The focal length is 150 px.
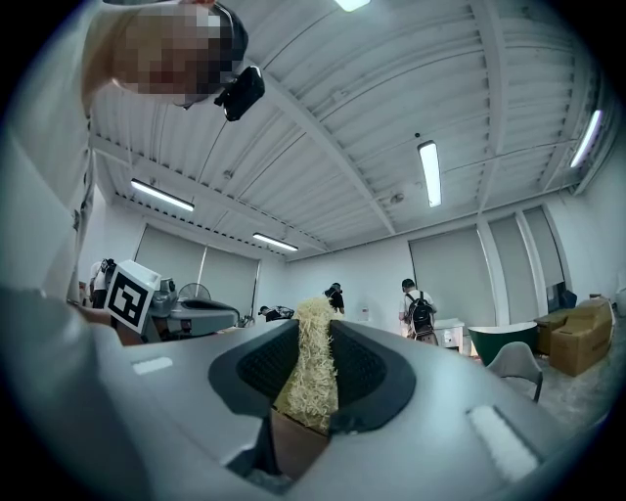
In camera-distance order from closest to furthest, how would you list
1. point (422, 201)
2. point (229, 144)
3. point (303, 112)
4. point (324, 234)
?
point (303, 112)
point (229, 144)
point (422, 201)
point (324, 234)

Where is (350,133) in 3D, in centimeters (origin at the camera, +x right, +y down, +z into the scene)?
(40.1, -121.9, 131.6)

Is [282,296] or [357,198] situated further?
[282,296]

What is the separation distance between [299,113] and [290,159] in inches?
28.03

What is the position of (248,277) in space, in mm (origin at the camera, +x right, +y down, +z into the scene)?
(-2112, 968, 4609)

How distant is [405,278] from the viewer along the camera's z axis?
106.52 inches

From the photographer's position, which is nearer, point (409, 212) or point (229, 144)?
point (229, 144)

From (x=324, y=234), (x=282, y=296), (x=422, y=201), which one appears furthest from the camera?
(x=282, y=296)

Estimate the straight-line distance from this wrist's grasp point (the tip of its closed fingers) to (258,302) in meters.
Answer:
4.95

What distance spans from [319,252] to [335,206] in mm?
2005

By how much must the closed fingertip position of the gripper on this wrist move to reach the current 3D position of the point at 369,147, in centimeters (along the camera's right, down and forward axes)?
(65.4, -121.3, 133.9)

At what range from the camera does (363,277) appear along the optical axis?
3.33m

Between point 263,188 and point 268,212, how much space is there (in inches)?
27.80

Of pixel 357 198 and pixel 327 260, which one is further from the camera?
pixel 327 260

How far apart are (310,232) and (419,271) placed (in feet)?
8.47

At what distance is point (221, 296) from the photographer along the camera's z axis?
383.2 centimetres

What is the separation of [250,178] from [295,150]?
0.84m

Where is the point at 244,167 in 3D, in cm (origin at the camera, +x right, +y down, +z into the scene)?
(-95.0, -111.0, 178.7)

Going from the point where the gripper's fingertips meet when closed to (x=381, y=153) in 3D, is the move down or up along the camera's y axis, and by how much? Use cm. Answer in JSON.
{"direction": "up", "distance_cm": 118.7}

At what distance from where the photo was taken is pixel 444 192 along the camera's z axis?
186.7cm

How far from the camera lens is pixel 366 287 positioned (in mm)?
3205

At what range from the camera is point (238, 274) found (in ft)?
14.32

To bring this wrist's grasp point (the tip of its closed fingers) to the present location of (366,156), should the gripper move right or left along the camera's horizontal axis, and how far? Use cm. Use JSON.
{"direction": "right", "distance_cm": 65.4}

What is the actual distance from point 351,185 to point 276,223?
1.73m

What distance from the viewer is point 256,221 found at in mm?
2783

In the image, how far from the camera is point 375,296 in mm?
3000

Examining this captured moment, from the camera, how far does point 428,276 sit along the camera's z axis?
2483mm
